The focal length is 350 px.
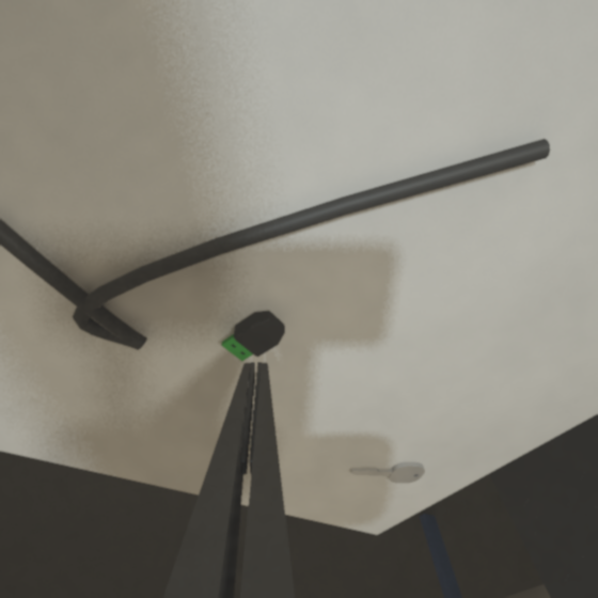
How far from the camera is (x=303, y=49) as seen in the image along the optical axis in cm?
10.1

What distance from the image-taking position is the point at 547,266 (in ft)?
0.499

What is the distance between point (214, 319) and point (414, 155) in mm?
106

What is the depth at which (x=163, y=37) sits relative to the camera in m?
0.097

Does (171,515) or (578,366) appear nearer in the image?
(578,366)

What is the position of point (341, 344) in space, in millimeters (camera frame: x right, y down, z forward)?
(21, 23, 173)

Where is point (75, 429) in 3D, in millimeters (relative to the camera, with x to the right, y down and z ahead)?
(-129, 76, 201)

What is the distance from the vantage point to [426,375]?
0.191m

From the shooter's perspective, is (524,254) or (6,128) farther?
(524,254)

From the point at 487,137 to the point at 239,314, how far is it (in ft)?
0.384

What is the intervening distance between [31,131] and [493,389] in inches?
9.52

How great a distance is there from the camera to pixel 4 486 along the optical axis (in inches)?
69.62

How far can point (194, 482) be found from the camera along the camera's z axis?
24.6cm

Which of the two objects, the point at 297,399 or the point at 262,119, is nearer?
the point at 262,119

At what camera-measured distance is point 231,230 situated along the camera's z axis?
0.133 m

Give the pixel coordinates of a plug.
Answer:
(255,335)

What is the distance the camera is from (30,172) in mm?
116

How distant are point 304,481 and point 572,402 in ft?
0.601

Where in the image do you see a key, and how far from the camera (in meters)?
(395, 472), 0.248 meters
